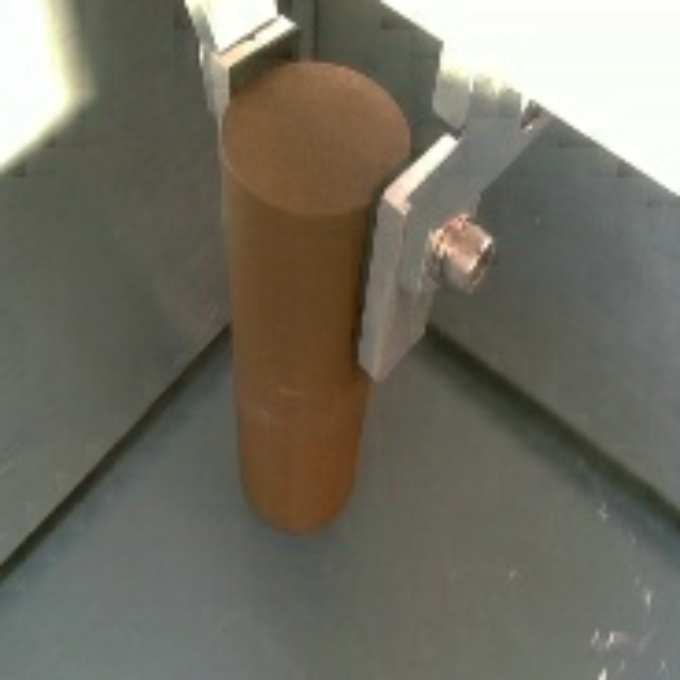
Where along the depth axis is point (212, 319), counting from the camera?
Approx. 22.4 centimeters
How far is point (570, 330) from me, looking through this camera?
Approx. 20.5 centimeters
quick q: point (208, 301) under 10 centimeters from the cam? Yes or no?
No
I need the actual distance from point (212, 319) to point (356, 297), not the on-screen one.
Approx. 11.2 centimeters
